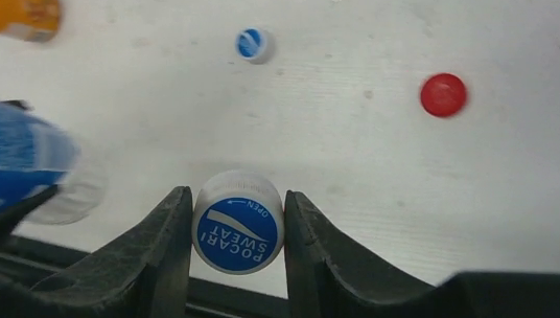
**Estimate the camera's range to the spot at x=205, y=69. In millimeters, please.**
418 mm

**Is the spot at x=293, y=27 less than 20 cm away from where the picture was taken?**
no

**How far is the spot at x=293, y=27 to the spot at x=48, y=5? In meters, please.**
0.285 m

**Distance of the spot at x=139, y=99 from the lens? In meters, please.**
0.451 m

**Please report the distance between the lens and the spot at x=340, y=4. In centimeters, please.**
36.6 cm

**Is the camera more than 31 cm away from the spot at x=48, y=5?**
yes

